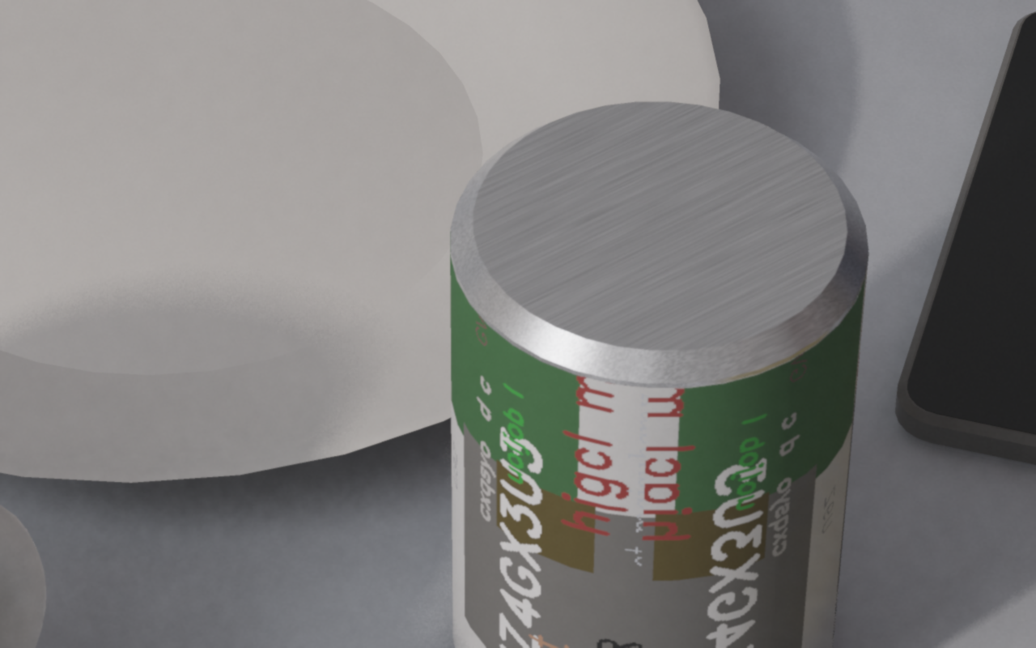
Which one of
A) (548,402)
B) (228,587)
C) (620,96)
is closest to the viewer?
(548,402)

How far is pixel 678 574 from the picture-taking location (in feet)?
2.28

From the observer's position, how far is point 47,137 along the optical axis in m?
0.87

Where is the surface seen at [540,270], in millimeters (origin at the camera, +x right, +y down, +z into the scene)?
(4, -9, 678)

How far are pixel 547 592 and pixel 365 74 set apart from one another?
0.21 metres

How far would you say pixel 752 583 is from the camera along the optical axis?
2.308 feet

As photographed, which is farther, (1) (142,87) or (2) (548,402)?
(1) (142,87)

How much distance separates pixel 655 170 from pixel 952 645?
0.415ft

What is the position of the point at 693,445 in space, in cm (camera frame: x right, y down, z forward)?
(3.0, 2.1, 67.4)

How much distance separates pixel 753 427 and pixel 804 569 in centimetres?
4.8

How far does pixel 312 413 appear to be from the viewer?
2.580 feet

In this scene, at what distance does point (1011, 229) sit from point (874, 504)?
0.269 ft

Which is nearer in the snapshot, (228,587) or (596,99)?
(228,587)

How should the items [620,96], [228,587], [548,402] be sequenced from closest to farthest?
[548,402] → [228,587] → [620,96]

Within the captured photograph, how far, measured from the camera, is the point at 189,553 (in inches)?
30.68

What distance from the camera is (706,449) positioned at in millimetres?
675

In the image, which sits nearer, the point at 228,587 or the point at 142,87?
the point at 228,587

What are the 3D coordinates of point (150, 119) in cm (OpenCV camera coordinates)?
(-8.2, -4.6, 87.1)

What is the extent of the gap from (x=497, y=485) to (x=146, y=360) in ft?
0.45

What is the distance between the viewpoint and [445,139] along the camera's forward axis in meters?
0.87

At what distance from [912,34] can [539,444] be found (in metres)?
0.25

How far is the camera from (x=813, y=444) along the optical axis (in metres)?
0.69

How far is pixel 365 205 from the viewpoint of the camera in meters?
0.85
